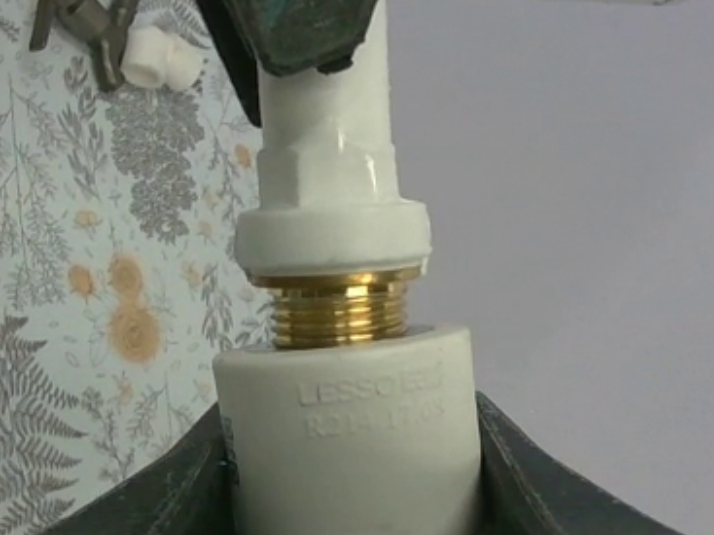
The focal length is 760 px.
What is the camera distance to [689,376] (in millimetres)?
567

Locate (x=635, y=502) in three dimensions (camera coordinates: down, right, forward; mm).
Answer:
(183, 216, 576)

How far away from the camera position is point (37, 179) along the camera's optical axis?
0.513 m

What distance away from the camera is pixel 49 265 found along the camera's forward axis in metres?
0.507

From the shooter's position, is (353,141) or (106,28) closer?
(353,141)

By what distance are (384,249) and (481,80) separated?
0.627 meters

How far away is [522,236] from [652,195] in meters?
0.111

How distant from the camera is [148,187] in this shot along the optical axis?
59.3 centimetres

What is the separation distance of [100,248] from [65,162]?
0.206 ft

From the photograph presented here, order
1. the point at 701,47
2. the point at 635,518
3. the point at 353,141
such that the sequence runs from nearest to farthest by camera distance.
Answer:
the point at 635,518, the point at 353,141, the point at 701,47

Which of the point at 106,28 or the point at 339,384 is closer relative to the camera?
the point at 339,384

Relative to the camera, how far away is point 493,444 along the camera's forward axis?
113 mm

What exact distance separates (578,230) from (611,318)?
7.8 cm

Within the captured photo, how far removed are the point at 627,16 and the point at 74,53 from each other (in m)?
0.433

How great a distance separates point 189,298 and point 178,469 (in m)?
0.513

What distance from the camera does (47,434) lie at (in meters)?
0.478

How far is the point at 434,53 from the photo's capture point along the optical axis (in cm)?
73.3

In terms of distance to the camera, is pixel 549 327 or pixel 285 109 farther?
pixel 549 327

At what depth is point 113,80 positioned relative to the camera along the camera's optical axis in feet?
1.869

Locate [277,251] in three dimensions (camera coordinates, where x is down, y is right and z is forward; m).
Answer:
(-0.002, -0.011, 0.106)

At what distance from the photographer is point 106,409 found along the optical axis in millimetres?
518

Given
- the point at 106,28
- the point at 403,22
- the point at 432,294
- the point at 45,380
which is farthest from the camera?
the point at 403,22

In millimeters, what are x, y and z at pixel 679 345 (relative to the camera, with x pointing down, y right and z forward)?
(60, 247, 574)
